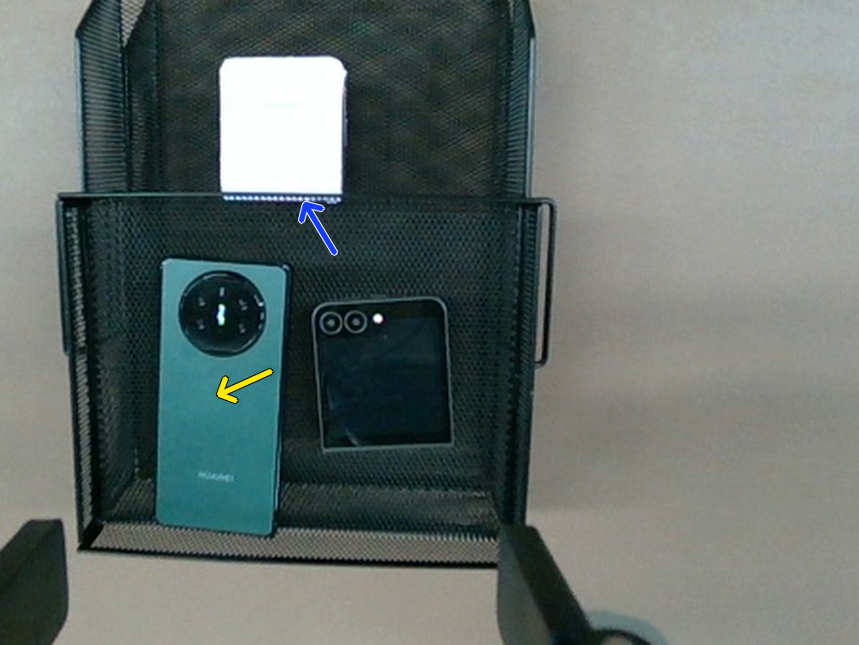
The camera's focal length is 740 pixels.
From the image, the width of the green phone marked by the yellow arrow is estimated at 7 centimetres.
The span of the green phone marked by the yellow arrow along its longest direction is 15 centimetres.
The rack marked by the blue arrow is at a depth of 40 centimetres.
